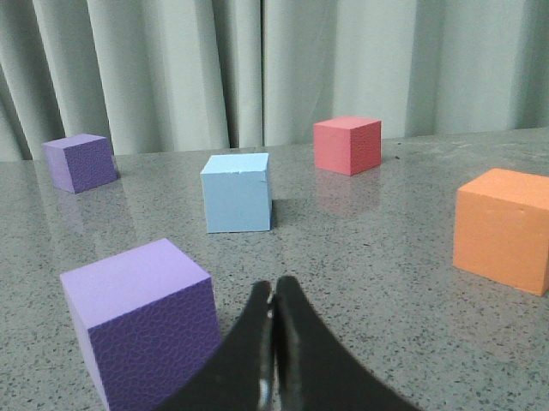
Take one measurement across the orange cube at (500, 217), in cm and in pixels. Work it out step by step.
True size ≈ 8.6 cm
Edges: (500, 169), (500, 282)
Size in the image = 282 − 169 = 113 px
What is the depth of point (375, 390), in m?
0.065
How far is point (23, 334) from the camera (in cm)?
28.1
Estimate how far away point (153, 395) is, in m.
0.211
